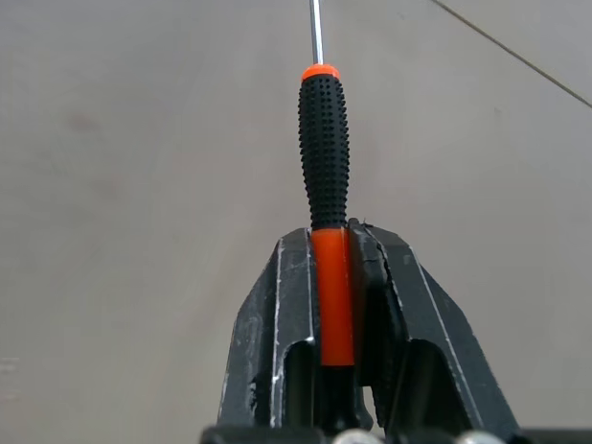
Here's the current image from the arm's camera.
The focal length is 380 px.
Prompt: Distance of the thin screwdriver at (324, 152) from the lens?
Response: 96 mm.

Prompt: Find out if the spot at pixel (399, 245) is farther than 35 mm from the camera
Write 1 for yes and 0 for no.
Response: 1

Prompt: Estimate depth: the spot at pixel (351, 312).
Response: 81 mm.

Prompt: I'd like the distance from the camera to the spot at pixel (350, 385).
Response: 76 mm.

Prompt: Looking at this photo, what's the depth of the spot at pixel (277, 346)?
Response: 61 mm.

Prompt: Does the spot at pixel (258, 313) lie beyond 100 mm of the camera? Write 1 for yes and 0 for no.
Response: 0

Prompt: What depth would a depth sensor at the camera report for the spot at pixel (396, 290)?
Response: 68 mm.

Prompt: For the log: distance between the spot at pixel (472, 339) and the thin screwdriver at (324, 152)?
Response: 54 mm.

